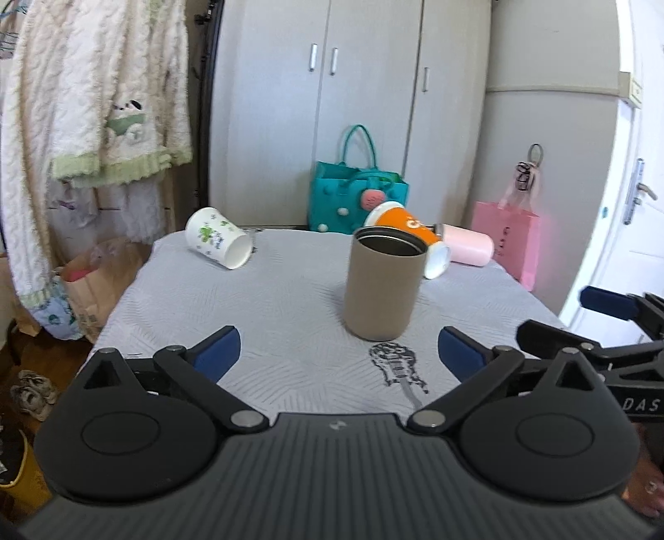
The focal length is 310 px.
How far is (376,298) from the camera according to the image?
0.933ft

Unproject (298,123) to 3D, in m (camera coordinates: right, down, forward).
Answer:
(-0.122, -0.433, 0.933)

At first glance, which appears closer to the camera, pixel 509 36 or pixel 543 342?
pixel 543 342

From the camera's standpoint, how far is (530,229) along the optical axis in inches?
31.78

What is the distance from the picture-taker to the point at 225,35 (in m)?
0.73

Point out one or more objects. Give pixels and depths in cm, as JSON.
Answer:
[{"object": "tan cup", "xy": [384, 284], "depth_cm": 27.6}, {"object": "table", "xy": [174, 298], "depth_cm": 32.2}, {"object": "printed guitar motif", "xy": [398, 366], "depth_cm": 27.9}]

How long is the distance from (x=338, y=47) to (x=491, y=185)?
2.576 feet

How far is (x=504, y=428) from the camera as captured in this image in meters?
0.05

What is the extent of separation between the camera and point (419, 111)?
1020mm

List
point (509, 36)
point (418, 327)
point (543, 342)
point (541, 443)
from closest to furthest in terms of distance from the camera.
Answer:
1. point (541, 443)
2. point (543, 342)
3. point (418, 327)
4. point (509, 36)

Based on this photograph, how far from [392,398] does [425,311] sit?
0.490 ft

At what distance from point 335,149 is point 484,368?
100.8cm

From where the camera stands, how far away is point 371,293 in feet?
0.93

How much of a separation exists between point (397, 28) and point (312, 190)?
67.7 cm

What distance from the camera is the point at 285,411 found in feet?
0.70

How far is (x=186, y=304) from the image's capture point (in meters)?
0.32

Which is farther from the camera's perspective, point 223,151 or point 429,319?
point 223,151

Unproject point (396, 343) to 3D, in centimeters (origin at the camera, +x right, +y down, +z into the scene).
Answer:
(6.3, 9.0, 31.0)
